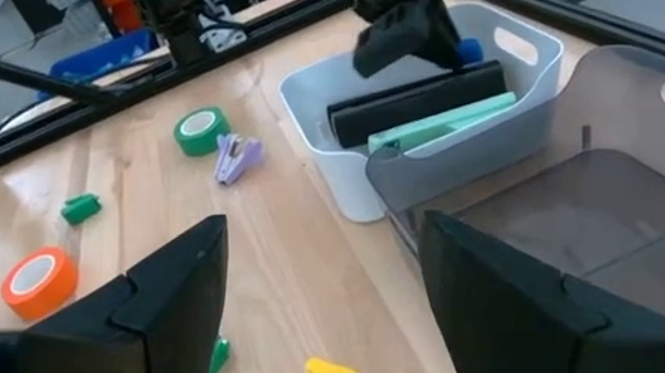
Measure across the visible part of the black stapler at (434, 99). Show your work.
Actual size: about 14.5 cm
Endpoints: (332, 128), (504, 80)
Apparent size = sqrt((504 - 332)^2 + (128 - 80)^2) = 179 px
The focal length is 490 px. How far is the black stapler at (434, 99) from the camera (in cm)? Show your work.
Depth = focal length * actual size / apparent size = 490 * 14.5 / 179 = 39.7 cm
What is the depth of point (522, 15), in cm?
54.6
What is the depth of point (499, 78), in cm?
39.4
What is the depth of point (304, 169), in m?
0.46
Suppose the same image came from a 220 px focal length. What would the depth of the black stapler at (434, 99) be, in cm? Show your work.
Depth = focal length * actual size / apparent size = 220 * 14.5 / 179 = 17.8 cm
